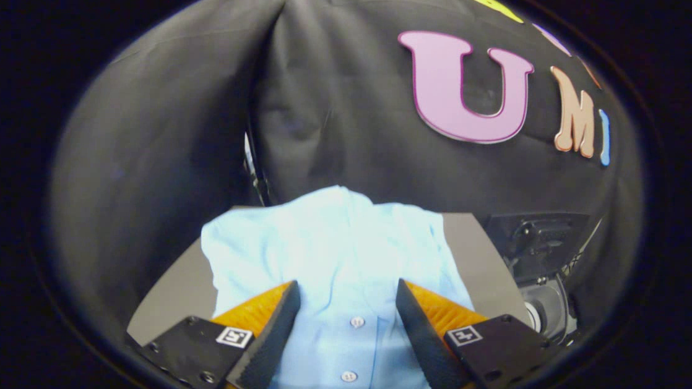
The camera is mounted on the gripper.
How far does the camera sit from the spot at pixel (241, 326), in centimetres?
It's 7.0 centimetres away.

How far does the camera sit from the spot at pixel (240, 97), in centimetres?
It's 27.2 centimetres away.

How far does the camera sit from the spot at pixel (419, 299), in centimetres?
It's 10.3 centimetres away.

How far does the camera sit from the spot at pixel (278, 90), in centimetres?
It's 32.4 centimetres away.

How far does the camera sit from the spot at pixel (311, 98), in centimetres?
It's 34.5 centimetres away.

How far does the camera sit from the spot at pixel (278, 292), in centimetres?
It's 11.7 centimetres away.

